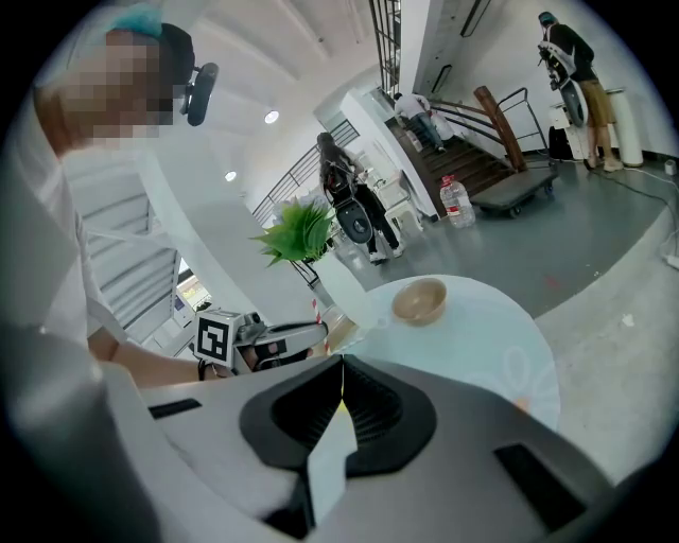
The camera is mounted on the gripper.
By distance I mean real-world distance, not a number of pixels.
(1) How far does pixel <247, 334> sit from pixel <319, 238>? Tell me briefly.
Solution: About 0.209 m.
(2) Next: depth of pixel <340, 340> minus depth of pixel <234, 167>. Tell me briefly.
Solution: -4.163 m, approximately.
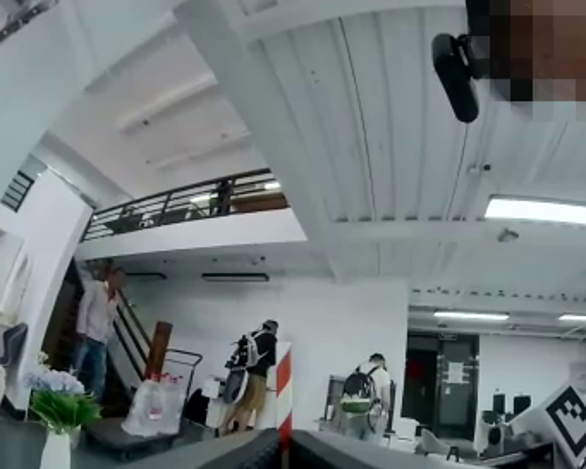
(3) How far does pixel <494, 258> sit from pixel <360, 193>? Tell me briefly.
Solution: About 1.994 m.
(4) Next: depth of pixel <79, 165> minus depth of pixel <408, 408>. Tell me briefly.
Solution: 0.924 m, approximately.
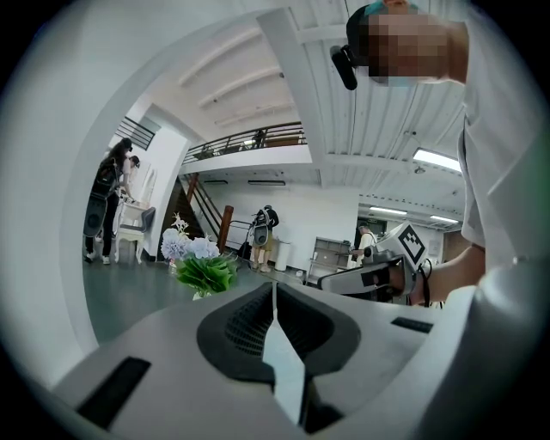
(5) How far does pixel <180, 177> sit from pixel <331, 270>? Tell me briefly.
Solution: About 5.988 m.
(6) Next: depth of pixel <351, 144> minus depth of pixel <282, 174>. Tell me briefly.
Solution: -1.640 m, approximately.
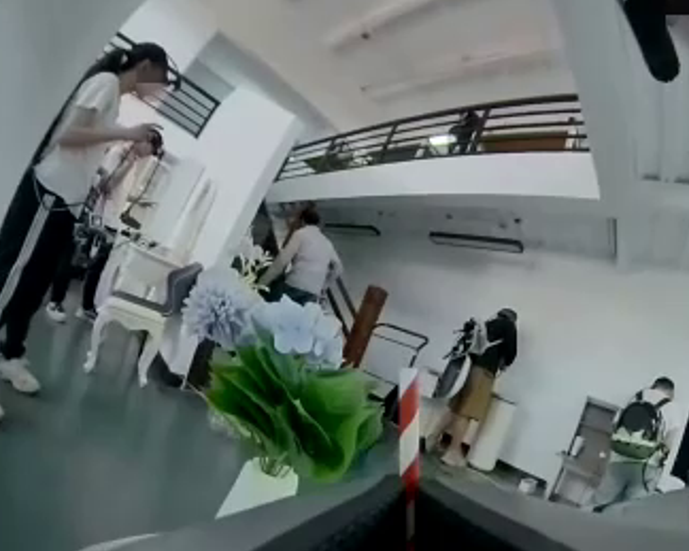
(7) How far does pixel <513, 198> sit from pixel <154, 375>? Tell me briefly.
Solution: About 3.035 m.
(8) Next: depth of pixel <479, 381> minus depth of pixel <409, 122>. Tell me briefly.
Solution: -1.391 m, approximately.
